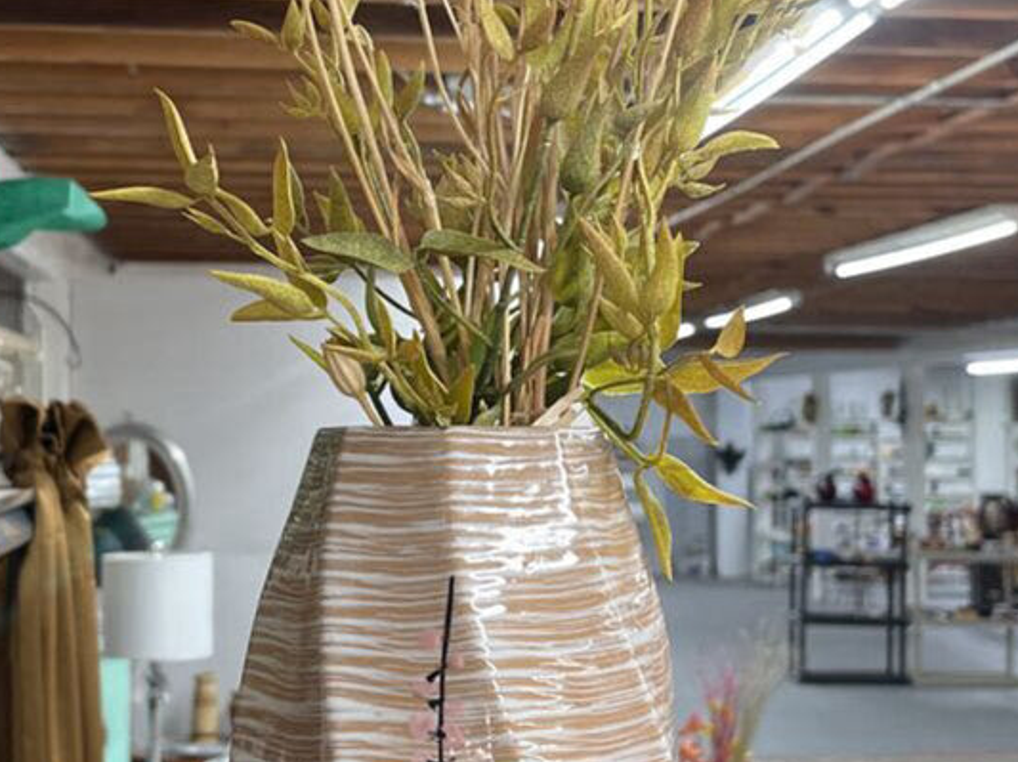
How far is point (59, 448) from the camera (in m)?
2.24
